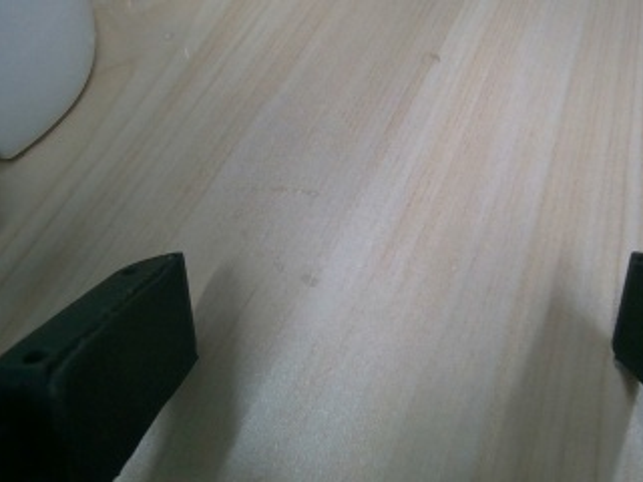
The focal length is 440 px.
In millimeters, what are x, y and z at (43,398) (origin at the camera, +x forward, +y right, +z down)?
(57, -34, 20)

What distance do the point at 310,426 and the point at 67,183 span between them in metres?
0.091

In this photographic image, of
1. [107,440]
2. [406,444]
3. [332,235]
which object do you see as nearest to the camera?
[107,440]

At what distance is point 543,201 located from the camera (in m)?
0.110

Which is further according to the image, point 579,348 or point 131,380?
point 579,348

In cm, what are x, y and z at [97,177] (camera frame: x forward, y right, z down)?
(12.3, -6.0, -1.7)

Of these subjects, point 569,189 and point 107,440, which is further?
point 569,189

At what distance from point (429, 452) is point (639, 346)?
0.045 m

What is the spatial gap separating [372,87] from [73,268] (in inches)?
3.75

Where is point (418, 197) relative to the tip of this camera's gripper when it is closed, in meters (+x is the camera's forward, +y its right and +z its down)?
(0.001, 0.006, -0.019)

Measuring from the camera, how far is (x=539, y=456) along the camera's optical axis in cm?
8.4

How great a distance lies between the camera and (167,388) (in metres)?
0.080

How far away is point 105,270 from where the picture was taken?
11.0 centimetres

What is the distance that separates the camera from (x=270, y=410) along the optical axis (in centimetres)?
9.3

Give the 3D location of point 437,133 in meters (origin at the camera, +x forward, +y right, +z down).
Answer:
(0.123, 0.033, -0.031)

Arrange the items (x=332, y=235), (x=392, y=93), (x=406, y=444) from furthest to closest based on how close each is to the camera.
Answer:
(x=392, y=93) → (x=332, y=235) → (x=406, y=444)

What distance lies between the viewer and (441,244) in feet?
0.351

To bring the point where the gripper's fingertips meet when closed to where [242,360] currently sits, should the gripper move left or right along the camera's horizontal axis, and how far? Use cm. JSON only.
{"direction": "left", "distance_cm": 3.7}

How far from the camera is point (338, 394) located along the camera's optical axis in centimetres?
9.3

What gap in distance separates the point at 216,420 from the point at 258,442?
10 millimetres

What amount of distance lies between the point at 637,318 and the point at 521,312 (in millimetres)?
26

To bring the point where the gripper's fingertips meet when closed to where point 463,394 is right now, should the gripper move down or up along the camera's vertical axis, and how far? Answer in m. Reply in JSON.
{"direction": "down", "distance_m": 0.025}

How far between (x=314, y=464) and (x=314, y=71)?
4.33 inches

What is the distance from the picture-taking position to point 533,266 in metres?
0.102

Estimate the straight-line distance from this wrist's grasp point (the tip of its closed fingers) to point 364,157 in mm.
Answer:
33

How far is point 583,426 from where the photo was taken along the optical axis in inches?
3.38
